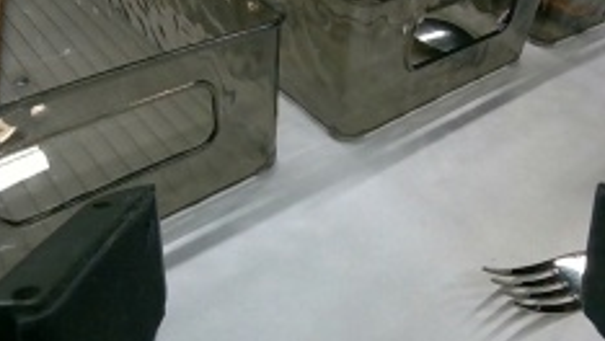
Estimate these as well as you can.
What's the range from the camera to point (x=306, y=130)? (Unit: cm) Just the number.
28.8
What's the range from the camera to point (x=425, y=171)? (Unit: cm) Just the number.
26.9
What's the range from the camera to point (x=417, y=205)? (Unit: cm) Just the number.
25.2
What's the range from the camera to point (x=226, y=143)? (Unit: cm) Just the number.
23.4
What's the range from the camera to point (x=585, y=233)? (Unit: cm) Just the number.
24.2
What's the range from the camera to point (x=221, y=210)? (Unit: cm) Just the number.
24.5
